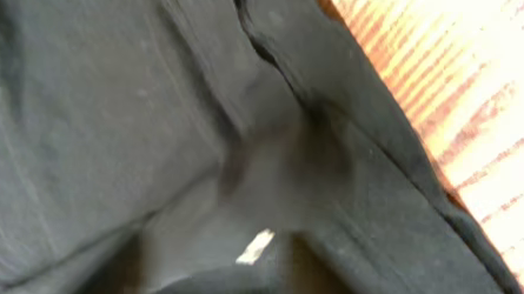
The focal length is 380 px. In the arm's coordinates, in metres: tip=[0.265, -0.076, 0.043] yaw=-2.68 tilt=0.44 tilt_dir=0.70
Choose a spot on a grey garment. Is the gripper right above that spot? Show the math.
Grey garment: at (121, 106)
Spot straight below the gripper: (277, 137)
Gap right in the picture ≈ -0.072 m
Gap up in the picture ≈ -0.007 m (measured parallel to the ground, though from here the point appears above the landing spot)
Picture right, in the arm's axes = (cos(yaw), sin(yaw)) = (cos(-2.68), sin(-2.68)) = (-0.895, -0.445)
Picture up, in the arm's axes = (-sin(yaw), cos(yaw)) = (0.445, -0.895)
Move = gap right × picture right + gap up × picture up = -0.072 × (-0.895, -0.445) + (-0.007) × (0.445, -0.895) = (0.061, 0.038) m
Goal = tip + move = (0.265, -0.076) + (0.061, 0.038) = (0.326, -0.038) m
Distance to move = √(0.061² + 0.038²) = 0.072 m
Lined up (within 0.02 m)? 0.072 ≥ 0.02, so no
